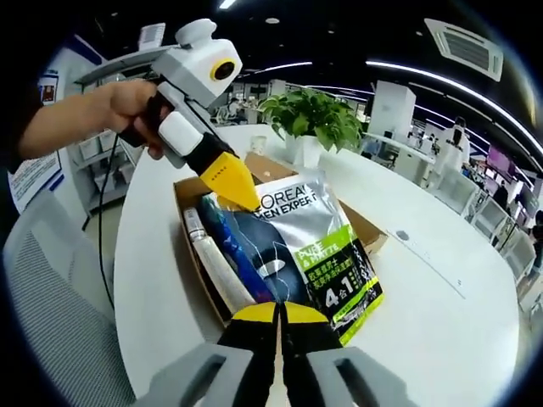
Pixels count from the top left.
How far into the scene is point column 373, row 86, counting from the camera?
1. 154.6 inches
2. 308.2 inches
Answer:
1.
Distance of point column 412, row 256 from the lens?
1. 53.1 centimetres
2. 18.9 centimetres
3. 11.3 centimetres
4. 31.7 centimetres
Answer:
4.
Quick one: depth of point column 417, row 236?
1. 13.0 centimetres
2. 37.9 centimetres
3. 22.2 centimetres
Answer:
2.
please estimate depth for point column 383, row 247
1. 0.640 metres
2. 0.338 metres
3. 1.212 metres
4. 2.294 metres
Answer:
2.
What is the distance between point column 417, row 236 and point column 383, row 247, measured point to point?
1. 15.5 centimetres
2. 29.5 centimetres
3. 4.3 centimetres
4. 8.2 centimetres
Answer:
1.
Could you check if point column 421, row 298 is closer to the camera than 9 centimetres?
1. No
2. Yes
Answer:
1.
